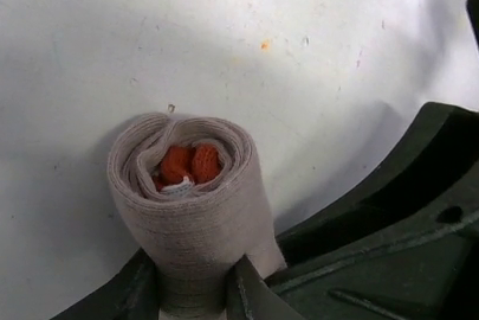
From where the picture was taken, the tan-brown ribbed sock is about 0.126m away.
